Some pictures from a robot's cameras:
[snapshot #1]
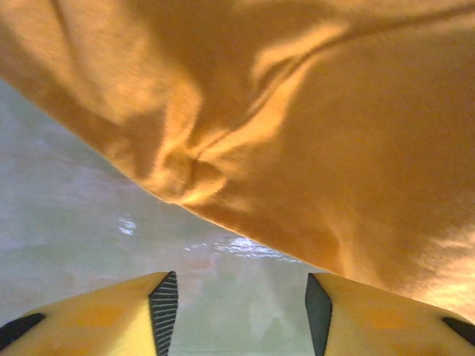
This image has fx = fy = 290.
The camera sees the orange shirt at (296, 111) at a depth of 93 millimeters.
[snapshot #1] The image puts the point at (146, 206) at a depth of 108 millimeters.
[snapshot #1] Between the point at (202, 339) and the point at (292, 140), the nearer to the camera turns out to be the point at (292, 140).
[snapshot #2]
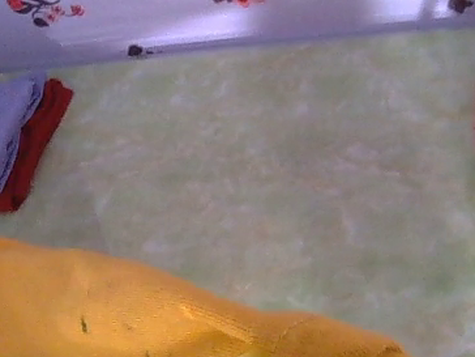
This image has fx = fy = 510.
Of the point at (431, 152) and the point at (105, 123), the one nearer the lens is the point at (431, 152).
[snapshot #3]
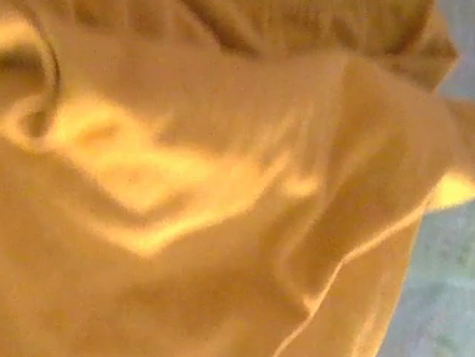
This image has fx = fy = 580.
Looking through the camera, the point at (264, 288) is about 188 millimeters away.
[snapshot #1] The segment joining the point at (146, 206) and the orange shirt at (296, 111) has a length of 64 millimeters.
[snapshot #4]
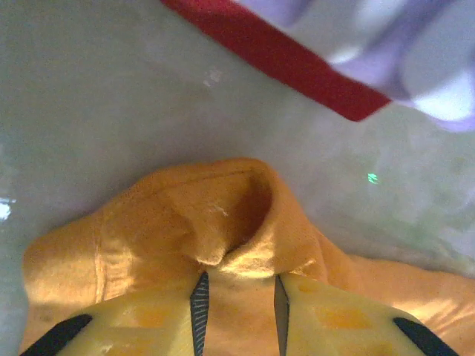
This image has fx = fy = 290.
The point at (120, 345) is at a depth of 58 millimeters.
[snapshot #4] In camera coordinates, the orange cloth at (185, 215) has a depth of 84 millimeters.
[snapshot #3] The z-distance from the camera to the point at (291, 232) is 184 millimeters.
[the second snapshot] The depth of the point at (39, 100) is 752 millimeters.
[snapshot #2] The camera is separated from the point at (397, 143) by 572 millimeters.
